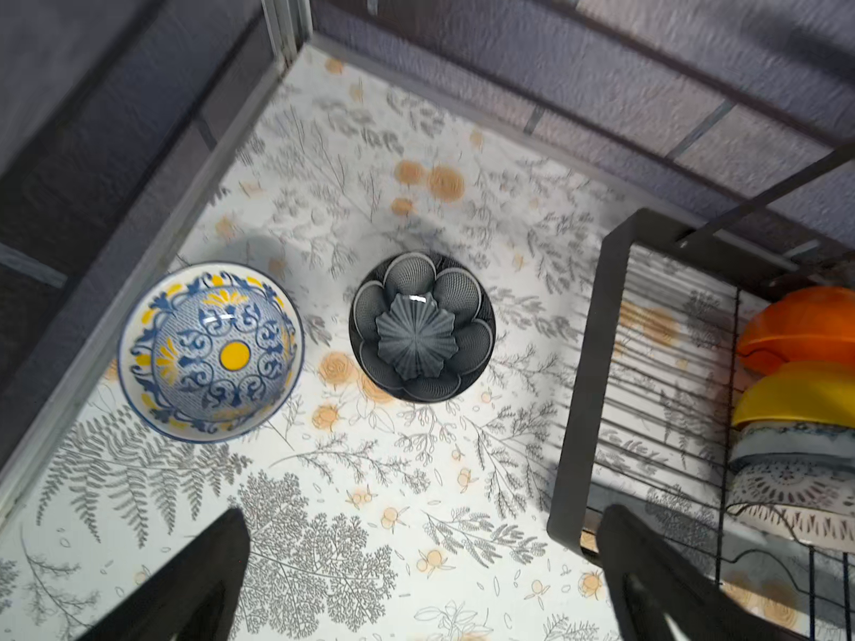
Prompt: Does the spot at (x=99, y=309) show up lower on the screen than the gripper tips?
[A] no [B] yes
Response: [A]

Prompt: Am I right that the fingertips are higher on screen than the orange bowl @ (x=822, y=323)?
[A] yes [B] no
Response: [B]

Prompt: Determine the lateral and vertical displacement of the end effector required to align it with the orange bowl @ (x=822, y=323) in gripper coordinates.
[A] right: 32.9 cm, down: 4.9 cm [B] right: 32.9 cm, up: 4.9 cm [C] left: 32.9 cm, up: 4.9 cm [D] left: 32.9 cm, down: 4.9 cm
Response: [A]

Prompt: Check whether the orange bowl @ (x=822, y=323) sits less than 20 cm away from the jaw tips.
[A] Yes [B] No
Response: [B]

